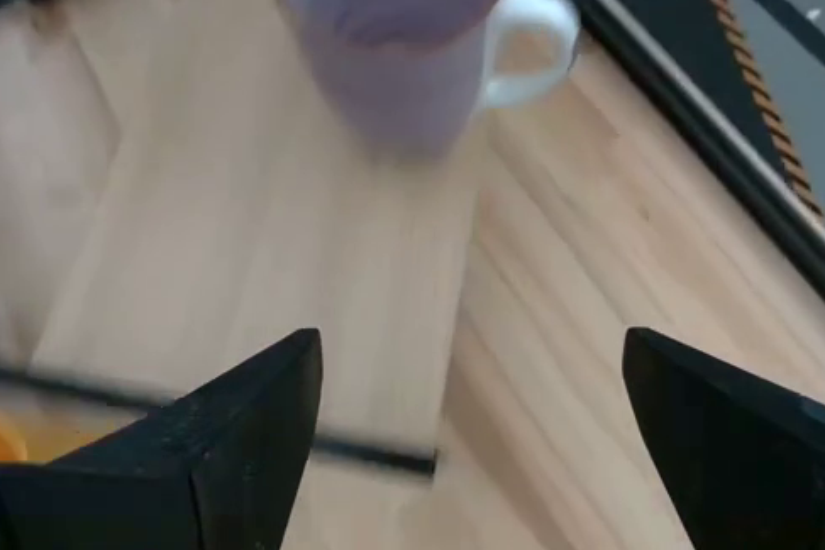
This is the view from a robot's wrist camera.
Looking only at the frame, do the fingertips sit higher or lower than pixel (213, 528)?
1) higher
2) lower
1)
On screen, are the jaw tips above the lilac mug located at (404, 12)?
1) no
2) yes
1)
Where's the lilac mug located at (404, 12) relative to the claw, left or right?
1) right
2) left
2)
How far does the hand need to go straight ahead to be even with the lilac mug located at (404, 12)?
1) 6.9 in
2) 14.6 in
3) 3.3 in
1)
